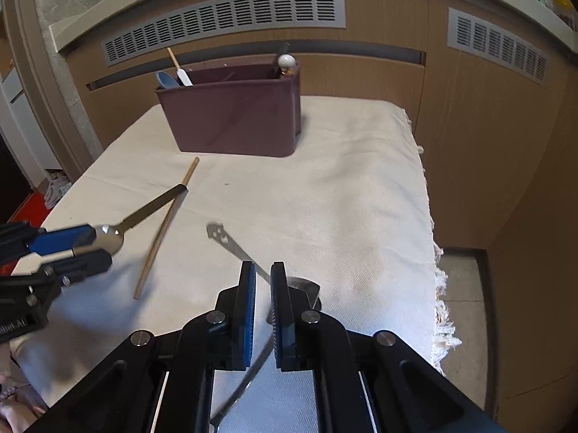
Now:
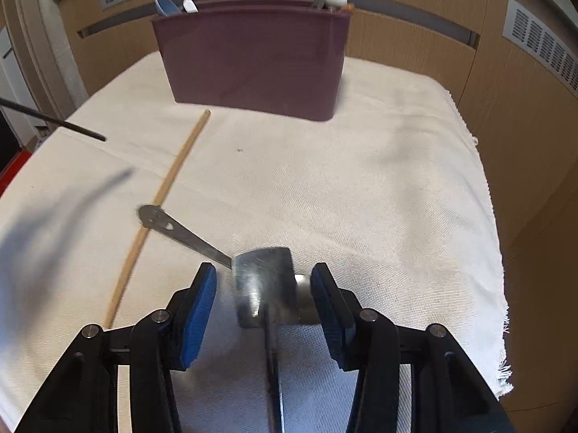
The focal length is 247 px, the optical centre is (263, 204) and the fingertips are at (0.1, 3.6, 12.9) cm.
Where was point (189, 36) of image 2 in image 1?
[185, 103]
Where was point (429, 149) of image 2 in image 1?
[366, 165]
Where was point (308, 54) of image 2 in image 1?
[267, 111]
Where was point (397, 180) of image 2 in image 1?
[337, 191]
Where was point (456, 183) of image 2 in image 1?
[387, 187]
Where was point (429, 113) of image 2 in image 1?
[375, 135]
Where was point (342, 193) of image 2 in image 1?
[295, 204]
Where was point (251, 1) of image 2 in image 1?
[228, 68]
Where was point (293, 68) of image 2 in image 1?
[258, 121]
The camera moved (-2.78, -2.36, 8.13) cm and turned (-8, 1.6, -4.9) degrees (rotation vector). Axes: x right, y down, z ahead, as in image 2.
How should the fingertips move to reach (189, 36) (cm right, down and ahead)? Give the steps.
In image 1: (185, 103)
Lens distortion: too large to triangulate
Estimated depth ≈ 17.7 cm
Right of the camera ≈ -6.6 cm
Down from the camera ≈ -15.1 cm
From the fingertips = (right, down, depth) − fingertips = (-6.6, -15.1, 17.7) − (0.1, 3.6, 12.9) = (-6.7, -18.7, 4.8) cm
If I closed now, would that point be between the fingertips? no
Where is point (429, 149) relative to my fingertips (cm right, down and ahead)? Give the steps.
In image 1: (366, 165)
Lens distortion: too large to triangulate
Estimated depth ≈ 17.4 cm
Right of the camera ≈ 14.4 cm
Down from the camera ≈ -4.7 cm
From the fingertips = (right, down, depth) − fingertips = (14.4, -4.7, 17.4) − (0.1, 3.6, 12.9) = (14.3, -8.3, 4.5) cm
If I closed now, would that point be between the fingertips? no
